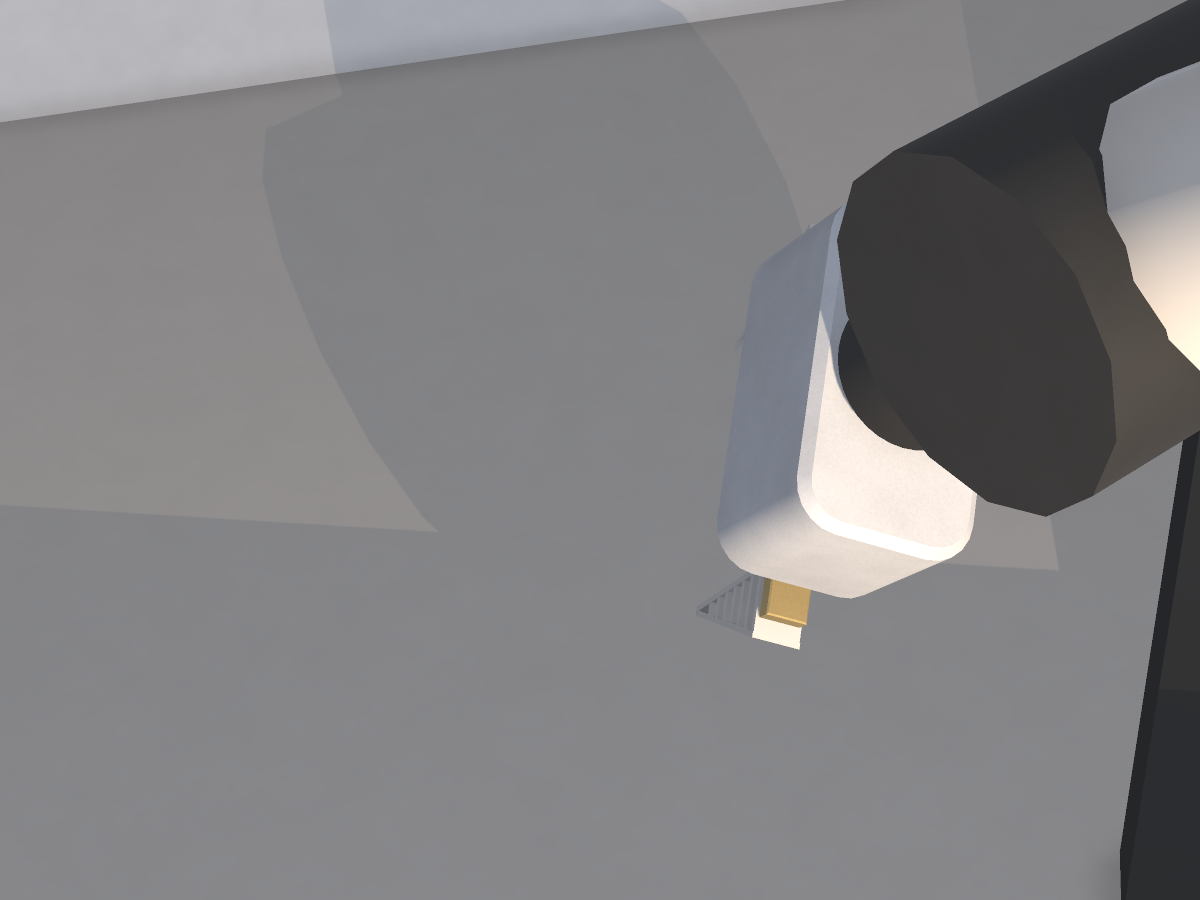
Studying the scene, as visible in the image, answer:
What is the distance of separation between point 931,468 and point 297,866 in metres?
1.704

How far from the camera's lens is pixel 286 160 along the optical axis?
3207 millimetres

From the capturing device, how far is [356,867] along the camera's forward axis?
241.4 cm

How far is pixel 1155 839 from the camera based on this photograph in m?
2.261

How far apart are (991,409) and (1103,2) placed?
9.293 ft

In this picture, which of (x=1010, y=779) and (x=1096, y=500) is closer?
(x=1010, y=779)

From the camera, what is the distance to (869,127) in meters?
3.222

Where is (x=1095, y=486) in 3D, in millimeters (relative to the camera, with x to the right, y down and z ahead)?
(120, 9, 657)

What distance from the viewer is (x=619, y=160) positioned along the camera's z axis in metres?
3.188

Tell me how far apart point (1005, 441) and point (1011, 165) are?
0.246 ft

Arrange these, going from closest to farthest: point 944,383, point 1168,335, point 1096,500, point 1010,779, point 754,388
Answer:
point 1168,335 < point 944,383 < point 754,388 < point 1010,779 < point 1096,500

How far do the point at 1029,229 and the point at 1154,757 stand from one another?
1.627 metres

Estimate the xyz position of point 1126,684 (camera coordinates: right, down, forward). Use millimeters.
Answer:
(494, 220, 2549)

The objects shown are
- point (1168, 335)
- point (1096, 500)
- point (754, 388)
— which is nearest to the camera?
point (1168, 335)

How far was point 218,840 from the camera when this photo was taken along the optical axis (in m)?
2.442

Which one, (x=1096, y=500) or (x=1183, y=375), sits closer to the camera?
(x=1183, y=375)

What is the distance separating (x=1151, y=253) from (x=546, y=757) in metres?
1.914

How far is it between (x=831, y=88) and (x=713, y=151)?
0.191 metres

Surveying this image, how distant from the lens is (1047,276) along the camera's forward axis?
635mm

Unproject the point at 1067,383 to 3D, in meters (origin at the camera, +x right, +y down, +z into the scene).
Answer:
(0.111, -0.016, 0.647)

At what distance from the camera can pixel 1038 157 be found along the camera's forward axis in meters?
0.644

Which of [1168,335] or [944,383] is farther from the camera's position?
[944,383]

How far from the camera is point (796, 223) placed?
3.088 meters
